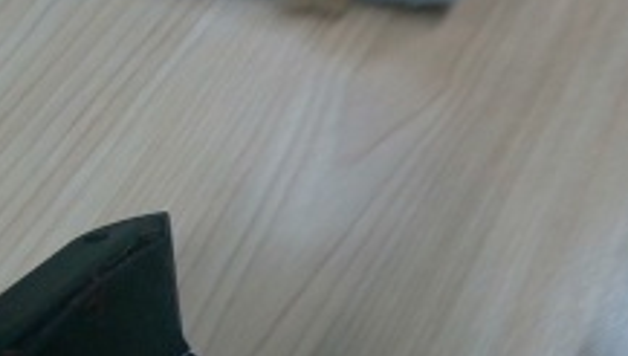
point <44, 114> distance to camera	161 millimeters.
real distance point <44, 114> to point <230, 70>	45 millimeters.
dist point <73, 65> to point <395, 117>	82 millimeters.
